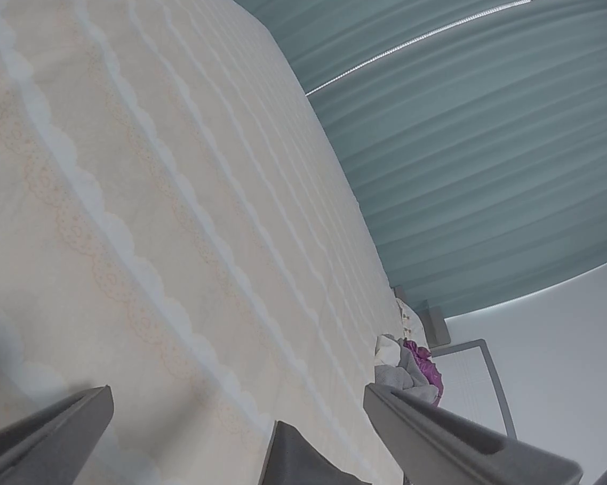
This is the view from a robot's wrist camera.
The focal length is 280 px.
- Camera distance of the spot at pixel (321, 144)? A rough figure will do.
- approx. 97cm
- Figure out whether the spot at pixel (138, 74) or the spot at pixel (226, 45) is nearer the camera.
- the spot at pixel (138, 74)
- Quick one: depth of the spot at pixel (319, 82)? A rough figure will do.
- approx. 140cm
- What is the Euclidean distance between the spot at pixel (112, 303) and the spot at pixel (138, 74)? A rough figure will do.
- approx. 18cm
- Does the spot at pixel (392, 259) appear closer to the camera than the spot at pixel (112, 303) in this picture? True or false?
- false
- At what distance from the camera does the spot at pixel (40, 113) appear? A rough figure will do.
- approx. 9cm
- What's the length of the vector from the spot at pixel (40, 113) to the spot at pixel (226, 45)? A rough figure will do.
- approx. 42cm
